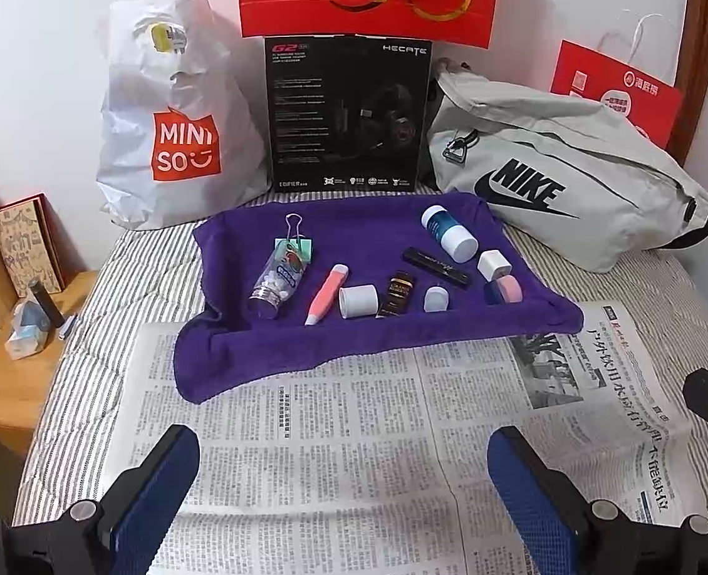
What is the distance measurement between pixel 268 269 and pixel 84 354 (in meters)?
0.221

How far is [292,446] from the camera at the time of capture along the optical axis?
0.274 m

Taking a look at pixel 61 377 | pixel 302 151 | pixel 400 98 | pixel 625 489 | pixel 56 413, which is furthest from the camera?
pixel 302 151

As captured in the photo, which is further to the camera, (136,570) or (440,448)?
(440,448)

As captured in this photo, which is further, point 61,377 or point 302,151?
point 302,151

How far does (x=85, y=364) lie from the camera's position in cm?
31.8

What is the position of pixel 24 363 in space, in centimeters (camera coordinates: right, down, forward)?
(-60.9, 12.3, 50.5)

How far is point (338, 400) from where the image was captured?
12.12 inches

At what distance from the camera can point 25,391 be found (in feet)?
1.525

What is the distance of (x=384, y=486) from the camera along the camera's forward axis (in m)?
0.249

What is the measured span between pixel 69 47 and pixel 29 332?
1.651ft

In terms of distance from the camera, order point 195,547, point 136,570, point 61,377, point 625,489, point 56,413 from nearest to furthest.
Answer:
point 136,570 → point 195,547 → point 625,489 → point 56,413 → point 61,377

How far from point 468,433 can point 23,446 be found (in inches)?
25.34

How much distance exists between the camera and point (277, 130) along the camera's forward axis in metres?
0.484

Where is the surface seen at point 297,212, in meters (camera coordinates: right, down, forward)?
(-0.069, -0.092, 0.462)

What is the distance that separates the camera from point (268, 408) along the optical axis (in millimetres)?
299

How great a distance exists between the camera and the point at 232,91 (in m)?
0.394

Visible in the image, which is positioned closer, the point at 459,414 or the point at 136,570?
the point at 136,570

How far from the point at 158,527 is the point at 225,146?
43.0 centimetres

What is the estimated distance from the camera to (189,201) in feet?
1.500

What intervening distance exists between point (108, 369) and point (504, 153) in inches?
20.98

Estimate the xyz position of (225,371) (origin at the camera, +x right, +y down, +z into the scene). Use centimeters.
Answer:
(-10.9, 7.0, 30.7)

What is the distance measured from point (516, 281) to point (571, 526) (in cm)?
34.3
